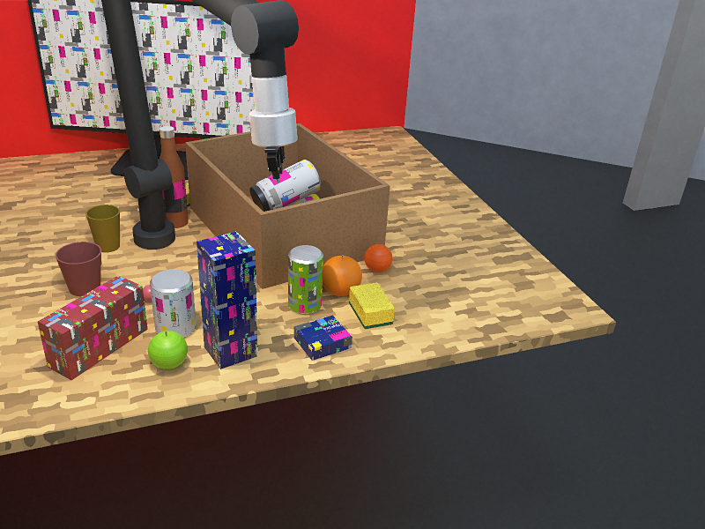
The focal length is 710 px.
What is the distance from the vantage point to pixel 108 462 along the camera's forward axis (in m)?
2.188

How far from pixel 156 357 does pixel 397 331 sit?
442 mm

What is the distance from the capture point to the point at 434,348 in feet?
4.284

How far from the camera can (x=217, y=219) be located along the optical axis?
1.575m

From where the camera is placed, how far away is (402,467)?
7.322 ft

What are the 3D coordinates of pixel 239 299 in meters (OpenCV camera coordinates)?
(-0.188, 0.058, 1.174)

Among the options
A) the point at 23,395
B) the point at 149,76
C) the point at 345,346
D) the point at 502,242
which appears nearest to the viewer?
the point at 23,395

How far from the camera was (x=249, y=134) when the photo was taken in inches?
67.11

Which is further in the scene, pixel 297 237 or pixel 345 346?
pixel 297 237

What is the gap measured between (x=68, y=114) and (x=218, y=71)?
1.388 feet

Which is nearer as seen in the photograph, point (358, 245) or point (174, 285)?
point (174, 285)

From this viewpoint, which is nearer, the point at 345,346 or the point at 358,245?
the point at 345,346

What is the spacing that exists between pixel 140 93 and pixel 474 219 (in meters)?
0.833

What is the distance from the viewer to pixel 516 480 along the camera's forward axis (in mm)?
2210

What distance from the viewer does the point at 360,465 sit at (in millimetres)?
2232

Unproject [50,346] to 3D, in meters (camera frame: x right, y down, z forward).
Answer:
(-0.498, 0.136, 1.169)

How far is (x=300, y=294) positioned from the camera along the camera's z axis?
4.416ft

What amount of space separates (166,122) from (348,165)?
56.1 centimetres

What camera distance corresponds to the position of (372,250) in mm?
1489

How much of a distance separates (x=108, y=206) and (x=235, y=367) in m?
0.537

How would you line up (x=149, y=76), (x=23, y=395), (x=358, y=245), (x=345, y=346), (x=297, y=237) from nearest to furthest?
(x=23, y=395)
(x=345, y=346)
(x=297, y=237)
(x=358, y=245)
(x=149, y=76)

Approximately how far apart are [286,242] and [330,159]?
33.2cm

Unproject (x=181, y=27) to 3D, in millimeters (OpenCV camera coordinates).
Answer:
(-418, -577, 1727)
